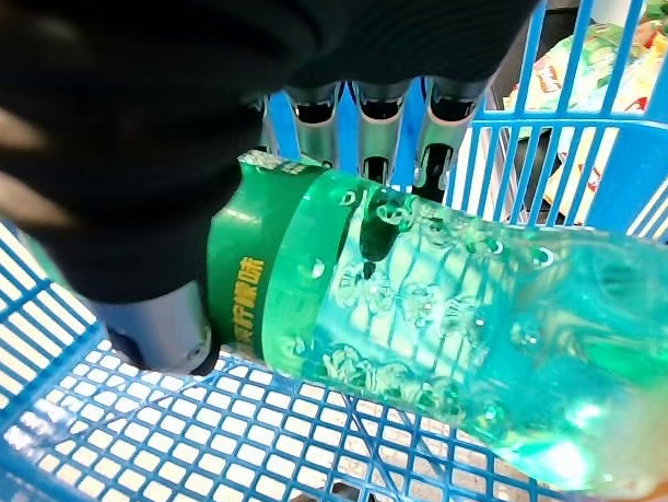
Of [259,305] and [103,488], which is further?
[103,488]

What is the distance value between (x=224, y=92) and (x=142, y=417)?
24.4 cm

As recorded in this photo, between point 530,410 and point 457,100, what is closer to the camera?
point 530,410

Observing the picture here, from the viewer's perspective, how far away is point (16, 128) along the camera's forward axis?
0.140 ft

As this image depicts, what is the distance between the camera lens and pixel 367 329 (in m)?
0.092

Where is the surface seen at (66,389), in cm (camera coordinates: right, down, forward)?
(-19.7, 10.2, 24.0)

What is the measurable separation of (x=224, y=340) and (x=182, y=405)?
0.524 feet

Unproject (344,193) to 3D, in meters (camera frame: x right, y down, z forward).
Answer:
(0.003, -0.016, 0.099)

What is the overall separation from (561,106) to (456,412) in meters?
0.202

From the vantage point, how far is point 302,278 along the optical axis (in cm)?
9.5

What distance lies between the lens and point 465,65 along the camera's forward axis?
0.274 feet

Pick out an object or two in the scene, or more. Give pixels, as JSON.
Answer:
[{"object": "green bottle", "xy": [422, 319]}]

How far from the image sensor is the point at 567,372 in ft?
0.259

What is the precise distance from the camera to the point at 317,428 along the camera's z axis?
0.660ft

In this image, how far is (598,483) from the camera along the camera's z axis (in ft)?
0.257

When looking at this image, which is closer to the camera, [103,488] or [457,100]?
[457,100]

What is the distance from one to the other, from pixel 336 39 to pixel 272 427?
20.6 centimetres

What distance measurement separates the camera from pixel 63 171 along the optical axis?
4.6 cm
